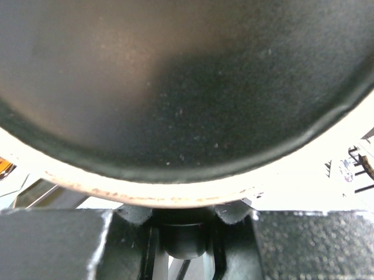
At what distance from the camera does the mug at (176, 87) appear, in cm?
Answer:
about 6.8 cm
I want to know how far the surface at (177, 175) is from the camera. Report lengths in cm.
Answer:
about 6.8 cm
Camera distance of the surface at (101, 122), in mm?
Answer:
about 68 mm
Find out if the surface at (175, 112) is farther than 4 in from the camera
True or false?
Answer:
false
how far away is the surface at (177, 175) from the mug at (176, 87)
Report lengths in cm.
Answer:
about 2.6 cm
